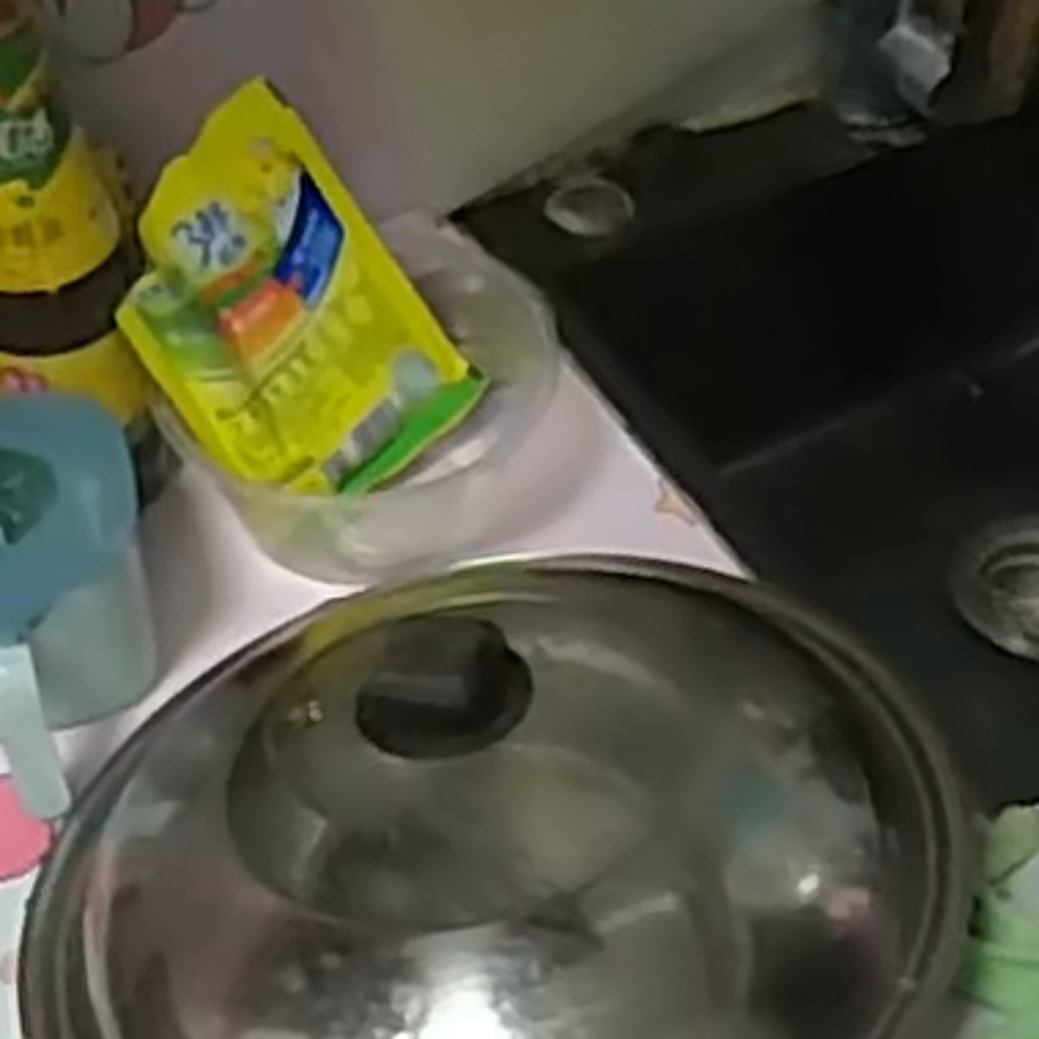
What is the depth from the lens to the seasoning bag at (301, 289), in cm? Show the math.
Opposite edges: (170, 161), (393, 480)
Physical span parallel to the image plane: about 16.1 cm
Span in pixels = sqrt((393 - 170)^2 + (480 - 161)^2) = 389 px
Focal length: about 1820 px
Depth = focal length * physical span / span in pixels = 1820 * 16.1 / 389 = 75.3 cm
